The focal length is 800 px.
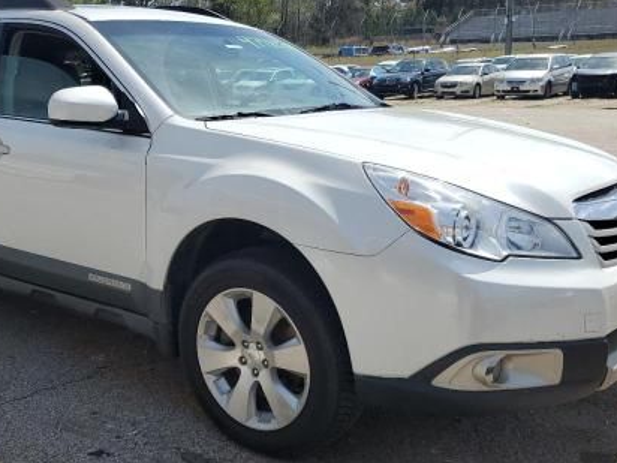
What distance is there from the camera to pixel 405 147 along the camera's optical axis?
3.03m

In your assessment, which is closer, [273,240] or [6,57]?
[273,240]

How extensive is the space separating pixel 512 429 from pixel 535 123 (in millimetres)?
17268

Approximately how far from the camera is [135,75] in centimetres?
347

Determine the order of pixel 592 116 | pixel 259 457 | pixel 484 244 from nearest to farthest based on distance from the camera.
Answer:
pixel 484 244 → pixel 259 457 → pixel 592 116

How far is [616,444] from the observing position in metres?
3.35

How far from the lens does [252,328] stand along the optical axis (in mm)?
3043

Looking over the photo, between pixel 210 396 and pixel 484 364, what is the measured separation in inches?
45.3

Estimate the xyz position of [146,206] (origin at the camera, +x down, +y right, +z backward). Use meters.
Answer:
(-0.11, -0.68, -3.31)

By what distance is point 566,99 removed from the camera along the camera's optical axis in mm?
28886

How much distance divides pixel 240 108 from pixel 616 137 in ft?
42.8

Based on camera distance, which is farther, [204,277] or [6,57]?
[6,57]

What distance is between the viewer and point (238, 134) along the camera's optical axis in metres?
3.17

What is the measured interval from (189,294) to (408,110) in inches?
67.4

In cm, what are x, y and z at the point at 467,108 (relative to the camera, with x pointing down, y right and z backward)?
(-391, 505, -2593)

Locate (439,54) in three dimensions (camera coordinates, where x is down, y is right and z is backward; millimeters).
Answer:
(-16936, 12472, -77720)

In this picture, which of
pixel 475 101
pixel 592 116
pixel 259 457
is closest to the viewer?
pixel 259 457

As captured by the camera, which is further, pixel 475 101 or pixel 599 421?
pixel 475 101

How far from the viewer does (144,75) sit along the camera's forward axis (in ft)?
11.5

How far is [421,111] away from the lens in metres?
4.29

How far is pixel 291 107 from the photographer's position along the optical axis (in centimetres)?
381

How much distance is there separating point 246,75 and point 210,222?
1.09m

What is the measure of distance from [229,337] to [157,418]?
0.66m
